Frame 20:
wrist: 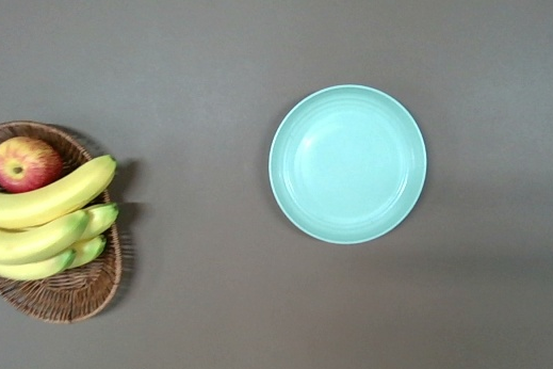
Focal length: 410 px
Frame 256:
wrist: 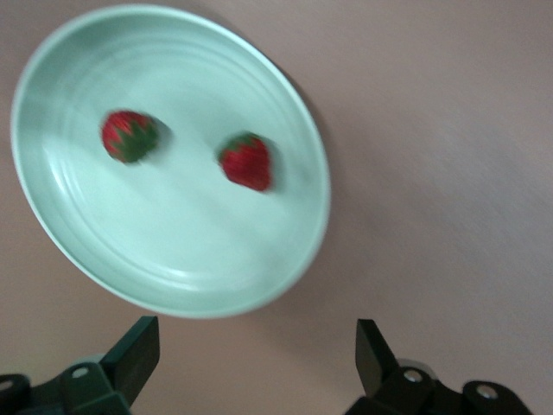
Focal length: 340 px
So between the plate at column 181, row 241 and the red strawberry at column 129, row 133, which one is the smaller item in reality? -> The red strawberry
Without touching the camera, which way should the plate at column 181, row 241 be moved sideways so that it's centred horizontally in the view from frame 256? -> Right
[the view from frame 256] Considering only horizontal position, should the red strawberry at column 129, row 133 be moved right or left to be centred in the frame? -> Right
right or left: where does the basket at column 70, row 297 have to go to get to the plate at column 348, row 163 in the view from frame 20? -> Right
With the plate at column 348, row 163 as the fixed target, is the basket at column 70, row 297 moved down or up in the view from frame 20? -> Up
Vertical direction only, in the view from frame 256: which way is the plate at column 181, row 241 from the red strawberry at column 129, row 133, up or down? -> Down
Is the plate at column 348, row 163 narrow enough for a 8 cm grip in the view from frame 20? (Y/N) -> N
